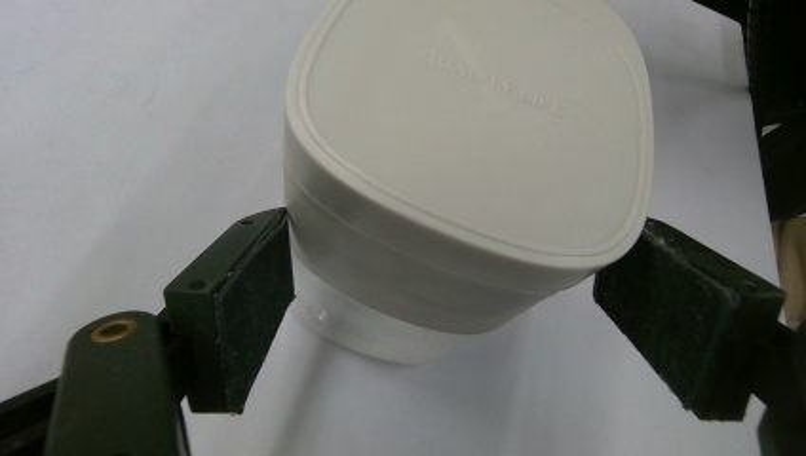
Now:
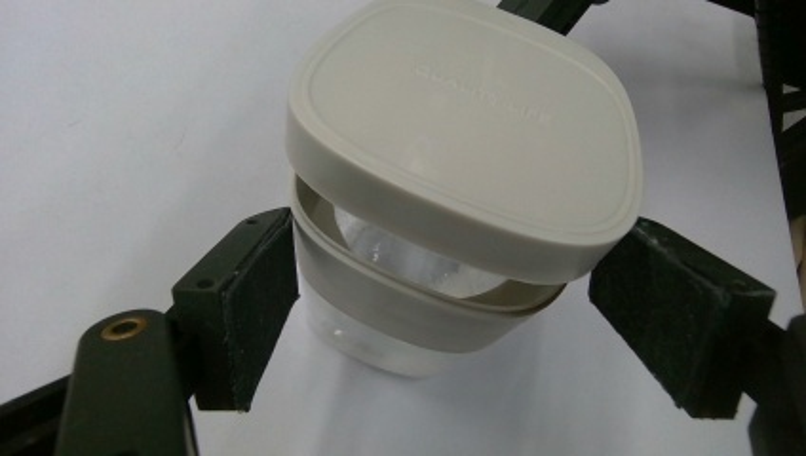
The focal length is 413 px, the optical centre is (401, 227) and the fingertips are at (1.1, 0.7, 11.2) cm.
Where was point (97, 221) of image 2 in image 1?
[52, 180]
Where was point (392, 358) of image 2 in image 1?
[382, 343]
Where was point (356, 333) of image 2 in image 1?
[341, 314]
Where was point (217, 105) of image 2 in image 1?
[193, 64]
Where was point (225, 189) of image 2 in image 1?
[199, 154]
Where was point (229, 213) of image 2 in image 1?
[202, 180]
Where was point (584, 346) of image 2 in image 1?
[573, 339]
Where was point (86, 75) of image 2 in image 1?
[42, 18]
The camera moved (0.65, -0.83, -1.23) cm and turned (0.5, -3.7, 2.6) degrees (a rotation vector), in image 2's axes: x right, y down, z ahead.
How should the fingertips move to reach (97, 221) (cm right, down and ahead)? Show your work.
Same point in image 1: (52, 180)
Lens distortion: small
With the camera's turn undone = (52, 180) rotated by (-0.5, 3.7, -2.6) degrees = (94, 200)
Parallax in y = 200 - 221 = -21 px
Pixels from centre = 200 - 227 = -27 px
Depth = (focal length * move down - pixels from centre * move ahead) / parallax = (413 * (-0.83) - (-27) * (-1.23)) / (-21) = (-342.79 - 33.21) / (-21) = -376 / (-21) = 17.9 cm
Right of the camera = (x - centre x) * depth / focal length = (97 - 401) * 17.9 / 413 = -13.2 cm
Down from the camera = (y - centre y) * depth / focal length = (221 - 227) * 17.9 / 413 = -0.3 cm
From the fingertips = (right, down, depth) - fingertips = (-13.2, -0.3, 17.9) - (1.1, 0.7, 11.2) = (-14.3, -1.0, 6.7) cm
Is that point where the fingertips would close? no
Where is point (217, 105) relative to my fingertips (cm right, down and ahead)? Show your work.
Same point in image 1: (193, 64)
Lens distortion: small
With the camera's turn undone = (193, 64) rotated by (-0.5, 3.7, -2.6) degrees = (219, 82)
Parallax in y = 82 - 105 = -23 px
Pixels from centre = 82 - 227 = -145 px
Depth = (focal length * move down - pixels from centre * move ahead) / parallax = (413 * (-0.83) - (-145) * (-1.23)) / (-23) = (-342.79 - 178.35) / (-23) = -521.14 / (-23) = 22.7 cm
Right of the camera = (x - centre x) * depth / focal length = (217 - 401) * 22.7 / 413 = -10.1 cm
Down from the camera = (y - centre y) * depth / focal length = (105 - 227) * 22.7 / 413 = -6.7 cm
From the fingertips = (right, down, depth) - fingertips = (-10.1, -6.7, 22.7) - (1.1, 0.7, 11.2) = (-11.2, -7.4, 11.5) cm
Is that point where the fingertips would close? no
